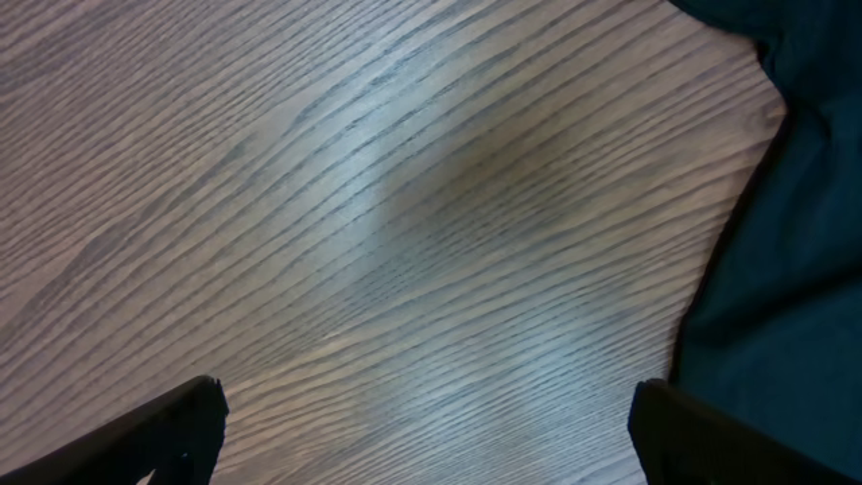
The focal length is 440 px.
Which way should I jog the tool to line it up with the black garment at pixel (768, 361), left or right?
right
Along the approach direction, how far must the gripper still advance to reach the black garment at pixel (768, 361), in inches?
5.2 in
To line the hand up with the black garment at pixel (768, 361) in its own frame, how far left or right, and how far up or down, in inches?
7.9 in right; 4.0 in down
